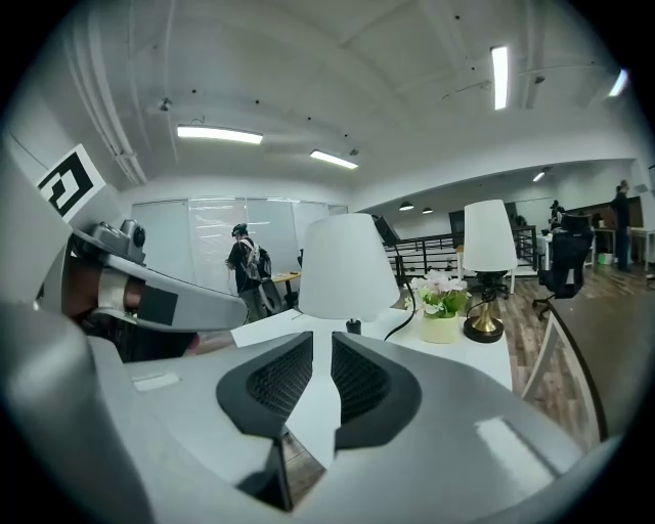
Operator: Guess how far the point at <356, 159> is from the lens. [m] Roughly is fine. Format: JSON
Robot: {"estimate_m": 3.7}
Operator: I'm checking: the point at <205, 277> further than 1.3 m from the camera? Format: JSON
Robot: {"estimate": true}
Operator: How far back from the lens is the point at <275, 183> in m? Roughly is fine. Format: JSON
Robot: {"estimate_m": 3.2}
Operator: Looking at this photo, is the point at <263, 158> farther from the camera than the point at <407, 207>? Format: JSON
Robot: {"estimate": false}
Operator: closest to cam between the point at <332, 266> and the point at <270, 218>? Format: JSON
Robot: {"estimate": "point at <332, 266>"}
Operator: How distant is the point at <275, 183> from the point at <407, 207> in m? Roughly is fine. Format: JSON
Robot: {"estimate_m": 3.8}
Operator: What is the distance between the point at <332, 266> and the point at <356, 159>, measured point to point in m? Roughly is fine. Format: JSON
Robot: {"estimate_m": 4.4}
